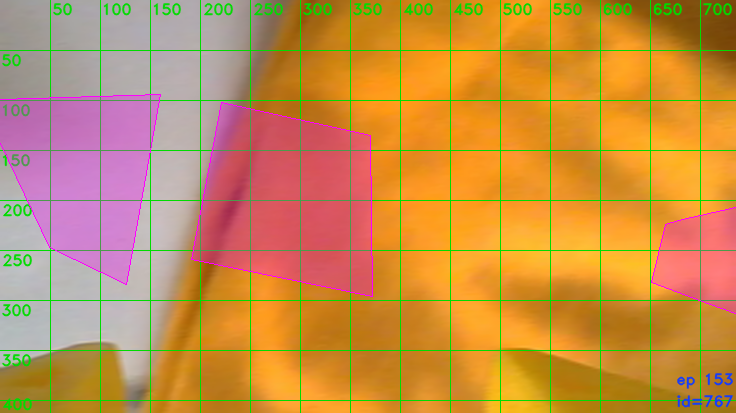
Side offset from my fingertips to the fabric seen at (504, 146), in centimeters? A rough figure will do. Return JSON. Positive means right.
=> {"right_cm": 5}
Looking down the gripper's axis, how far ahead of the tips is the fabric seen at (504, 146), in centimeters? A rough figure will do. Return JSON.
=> {"answer_cm": 7}
